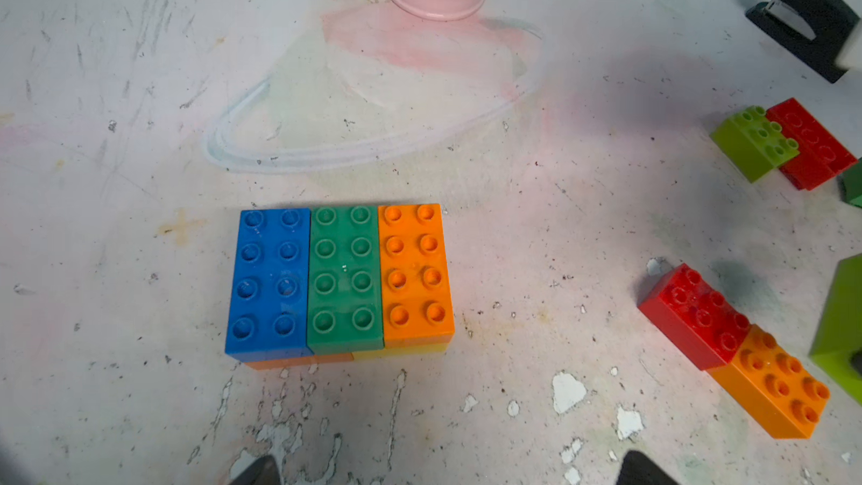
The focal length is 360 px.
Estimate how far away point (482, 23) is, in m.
0.306
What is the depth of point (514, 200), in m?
0.240
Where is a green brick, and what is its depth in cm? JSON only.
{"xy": [344, 295], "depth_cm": 16.2}
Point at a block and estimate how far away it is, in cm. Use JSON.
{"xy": [768, 381], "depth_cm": 19.0}
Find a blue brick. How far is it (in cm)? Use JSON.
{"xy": [269, 287], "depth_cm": 16.0}
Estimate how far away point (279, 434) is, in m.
0.172
